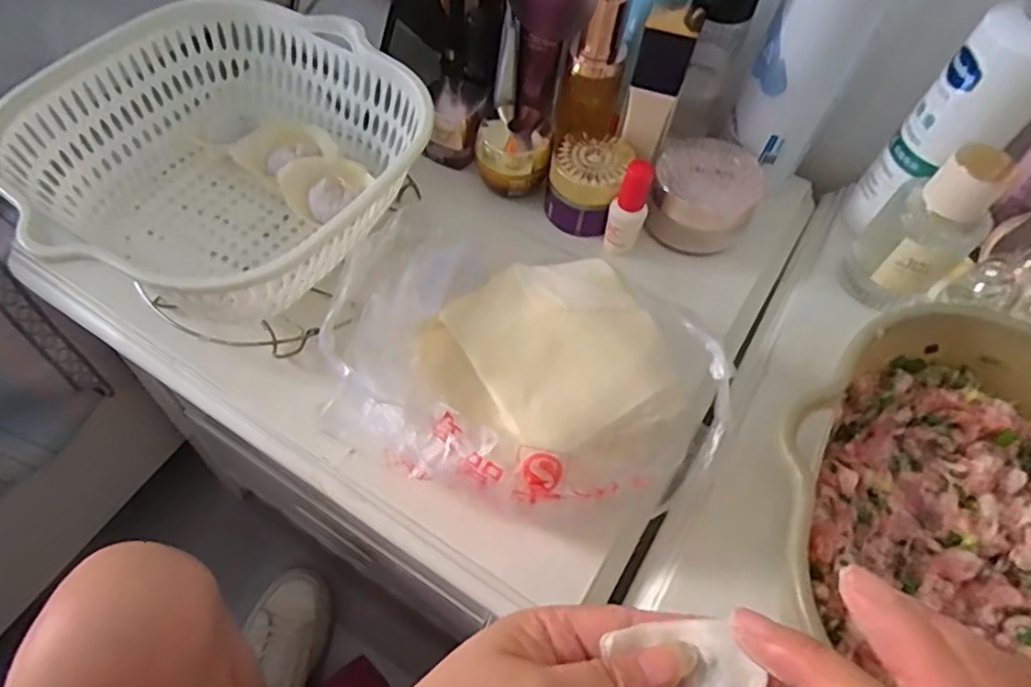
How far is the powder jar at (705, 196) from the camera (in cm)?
43.0
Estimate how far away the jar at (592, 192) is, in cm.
44.2
